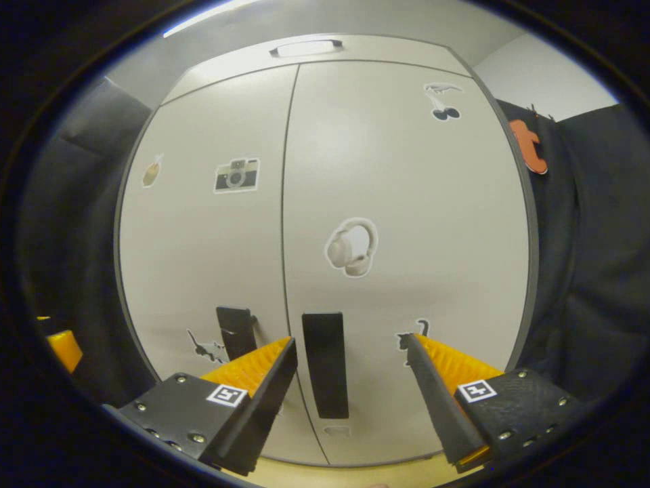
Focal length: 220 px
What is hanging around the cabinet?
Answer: Dark, black fabric.
need distance point (244,350) to the cabinet door at (403,223)
In inches, please. No need to be exact. Say it as you would aloud.
Answer: seven inches
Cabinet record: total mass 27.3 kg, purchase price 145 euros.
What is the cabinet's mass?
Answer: The cabinet's mass is 27.3 kg.
Compute the depth of point (166,229) in camera coordinates. In inches, please. No need to be exact. Say it as you would aloud.
Answer: seven inches
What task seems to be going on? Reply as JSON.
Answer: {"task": "opening a cabinet with a two-fingered gripper"}
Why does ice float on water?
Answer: Ice floats because it is less dense than liquid water.
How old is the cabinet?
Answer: Can't tell from the photo.
